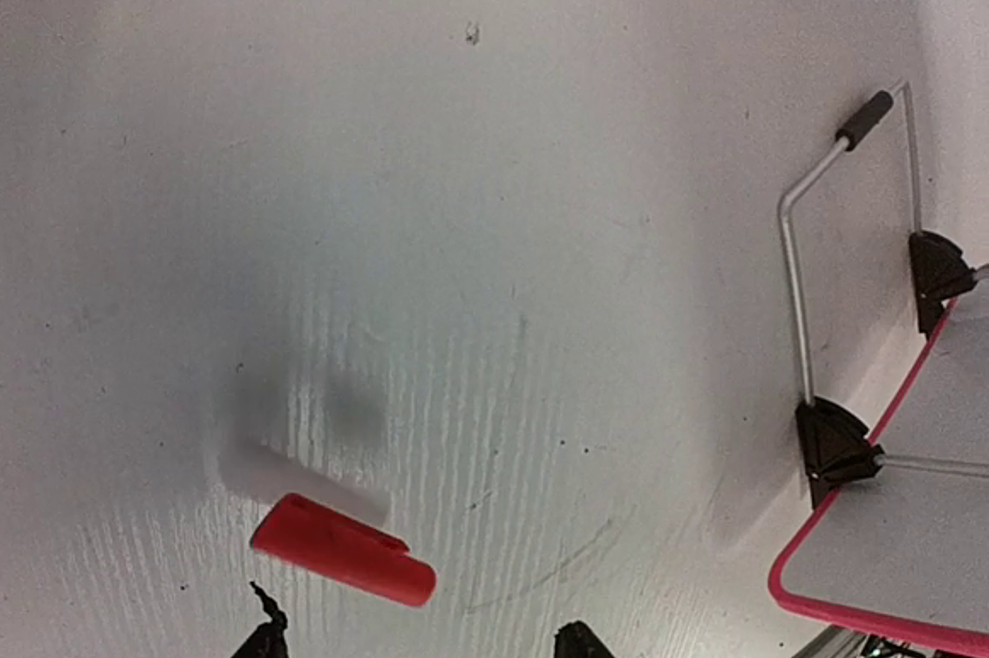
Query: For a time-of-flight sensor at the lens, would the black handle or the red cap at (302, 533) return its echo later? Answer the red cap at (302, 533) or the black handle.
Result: The black handle.
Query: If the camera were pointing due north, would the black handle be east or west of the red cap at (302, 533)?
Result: East.
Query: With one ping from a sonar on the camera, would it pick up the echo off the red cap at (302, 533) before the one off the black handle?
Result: Yes.
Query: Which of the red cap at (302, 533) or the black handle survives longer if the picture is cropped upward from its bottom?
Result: The black handle.
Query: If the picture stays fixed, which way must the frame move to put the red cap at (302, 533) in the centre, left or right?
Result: Left.
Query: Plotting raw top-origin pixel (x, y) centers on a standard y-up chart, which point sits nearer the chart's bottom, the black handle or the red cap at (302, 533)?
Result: The black handle.
